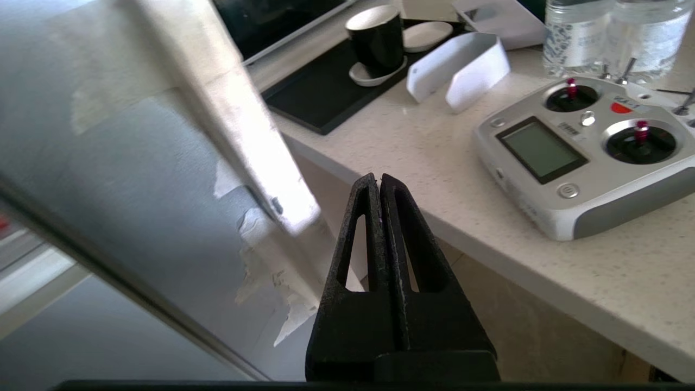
Input: camera to the black cup at (x=376, y=40) distance pls
(in centimetres) Reply in plain English.
Output: The camera sees the black cup at (x=376, y=40) at a depth of 56.9 centimeters.
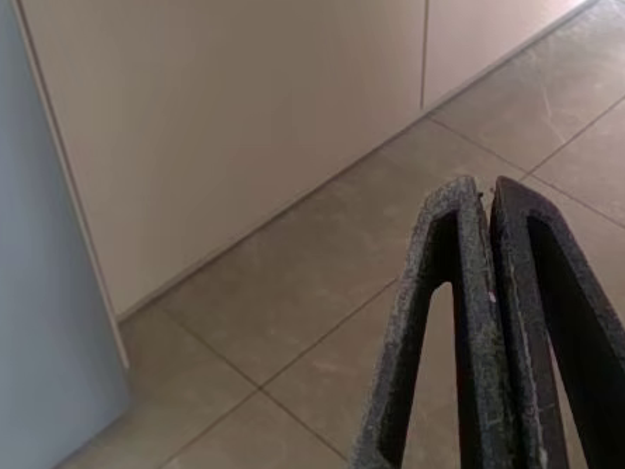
Input: camera to the tiled floor at (x=295, y=389) distance pls
(in centimetres) Reply in plain English.
Output: The camera sees the tiled floor at (x=295, y=389) at a depth of 121.6 centimeters.
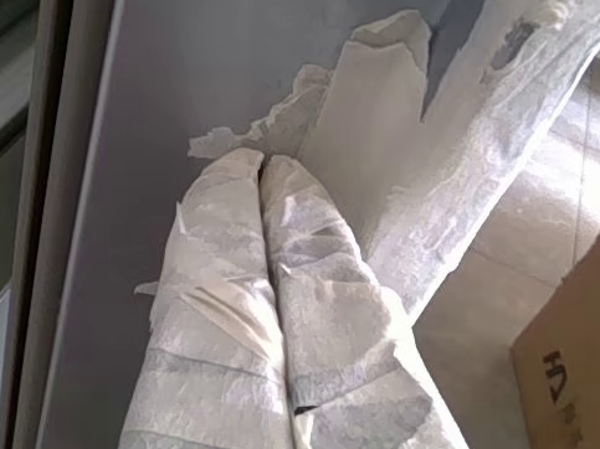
Input: camera to point (x=570, y=216) distance pls
(in centimetres) Reply in plain English.
Output: The camera sees point (x=570, y=216) at a depth of 194.0 centimeters.
